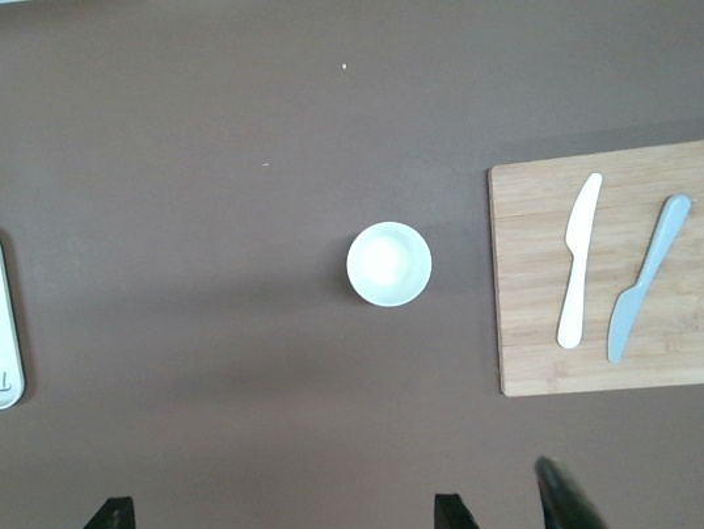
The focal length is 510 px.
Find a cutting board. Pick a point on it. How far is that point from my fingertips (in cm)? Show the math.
Where the fingertips would meet: pixel (284, 502), depth ≈ 16.4 cm
Cutting board: pixel (679, 344), depth ≈ 50.6 cm
Forward = object depth - fingertip depth = 50.6 - 16.4 = 34.2 cm
Right of the fingertips ≈ 37.6 cm
Down from the fingertips ≈ -3.2 cm
Distance = √(forward² + right² + down²) = √(34.2² + 37.6² + (-3.2)²) = 50.9 cm
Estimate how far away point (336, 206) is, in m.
0.537
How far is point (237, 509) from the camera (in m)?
0.600
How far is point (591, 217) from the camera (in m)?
0.496
